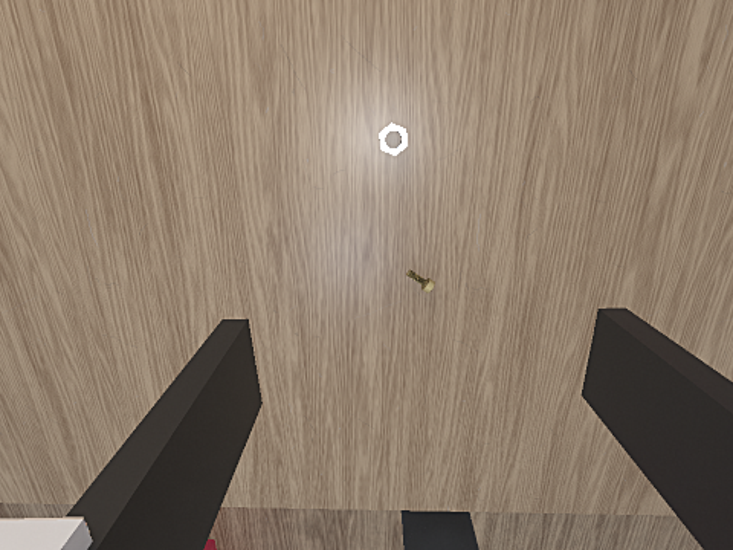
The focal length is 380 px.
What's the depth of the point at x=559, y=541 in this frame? 150.9 centimetres.
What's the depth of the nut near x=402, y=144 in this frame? 27.1 centimetres.
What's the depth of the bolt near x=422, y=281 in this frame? 30.9 centimetres.
